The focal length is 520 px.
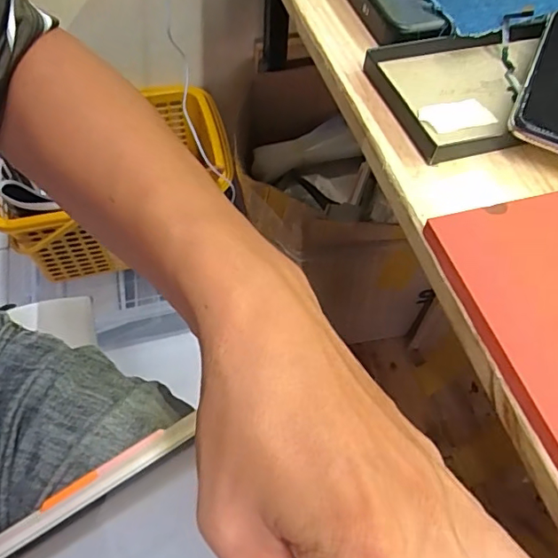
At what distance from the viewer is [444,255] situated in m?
0.26

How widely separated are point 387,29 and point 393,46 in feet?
0.07

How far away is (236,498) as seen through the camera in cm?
16.0

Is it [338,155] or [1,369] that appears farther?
[338,155]

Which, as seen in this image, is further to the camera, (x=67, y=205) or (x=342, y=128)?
(x=342, y=128)

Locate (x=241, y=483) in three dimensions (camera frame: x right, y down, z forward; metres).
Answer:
(-0.011, 0.060, 0.159)

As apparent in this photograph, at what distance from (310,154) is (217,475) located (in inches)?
29.47

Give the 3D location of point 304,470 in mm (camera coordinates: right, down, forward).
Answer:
(7, 53, 150)

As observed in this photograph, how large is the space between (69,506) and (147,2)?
68.1 cm

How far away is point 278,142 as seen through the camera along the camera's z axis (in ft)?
2.84

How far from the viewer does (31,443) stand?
1.081 ft

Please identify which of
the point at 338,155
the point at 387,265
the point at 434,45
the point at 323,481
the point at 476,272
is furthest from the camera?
the point at 338,155

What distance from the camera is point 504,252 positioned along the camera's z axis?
0.26 meters

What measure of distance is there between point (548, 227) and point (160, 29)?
0.67 metres

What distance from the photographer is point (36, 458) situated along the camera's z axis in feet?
1.07

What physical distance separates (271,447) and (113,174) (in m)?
0.14

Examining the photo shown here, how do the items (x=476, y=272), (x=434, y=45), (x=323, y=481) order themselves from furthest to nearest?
(x=434, y=45), (x=476, y=272), (x=323, y=481)

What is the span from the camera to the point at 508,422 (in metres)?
0.23

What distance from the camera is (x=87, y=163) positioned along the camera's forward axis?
0.23 meters

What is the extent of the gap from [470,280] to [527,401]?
0.06 metres

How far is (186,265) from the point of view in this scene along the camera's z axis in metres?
0.19

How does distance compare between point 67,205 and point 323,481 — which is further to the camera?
point 67,205

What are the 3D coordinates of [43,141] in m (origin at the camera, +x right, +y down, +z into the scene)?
(-0.113, -0.066, 0.240)
